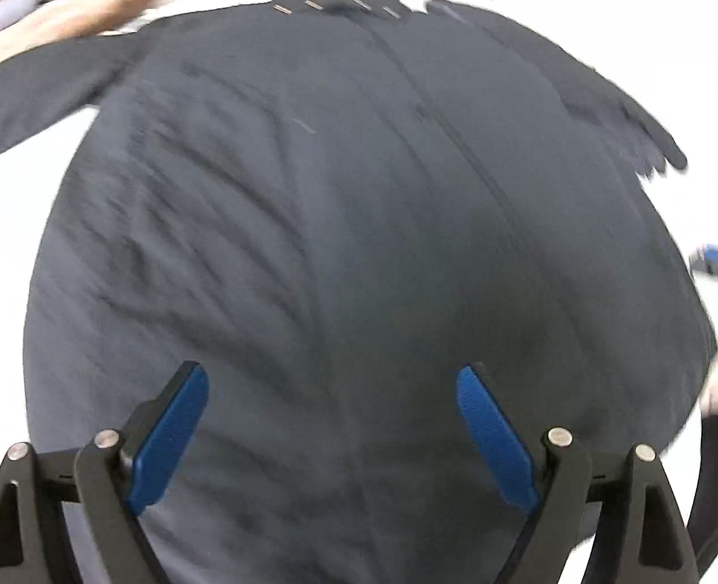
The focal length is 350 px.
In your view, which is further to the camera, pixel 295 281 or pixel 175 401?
pixel 295 281

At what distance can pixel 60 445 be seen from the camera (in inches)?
4.86

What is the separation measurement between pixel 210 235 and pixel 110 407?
0.12 metres

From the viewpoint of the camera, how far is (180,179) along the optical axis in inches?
8.15

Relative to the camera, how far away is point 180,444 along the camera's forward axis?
0.08 meters

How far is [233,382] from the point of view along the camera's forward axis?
0.17m

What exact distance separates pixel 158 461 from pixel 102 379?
123 millimetres

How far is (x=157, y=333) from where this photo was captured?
16.7 cm

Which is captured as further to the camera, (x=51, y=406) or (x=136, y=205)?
(x=136, y=205)

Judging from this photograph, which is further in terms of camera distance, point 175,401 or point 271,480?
point 271,480

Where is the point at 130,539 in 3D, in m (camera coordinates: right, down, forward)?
(-0.038, 0.044, 0.039)

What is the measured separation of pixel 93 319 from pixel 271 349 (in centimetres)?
11.1

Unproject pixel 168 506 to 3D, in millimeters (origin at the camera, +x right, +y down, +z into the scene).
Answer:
(-91, 107, 129)

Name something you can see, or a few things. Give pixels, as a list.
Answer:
- large dark navy coat (345, 235)

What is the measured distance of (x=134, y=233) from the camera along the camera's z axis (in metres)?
0.18

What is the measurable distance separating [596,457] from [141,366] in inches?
7.87

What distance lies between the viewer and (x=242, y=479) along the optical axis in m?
0.14

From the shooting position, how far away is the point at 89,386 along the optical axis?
0.14 meters
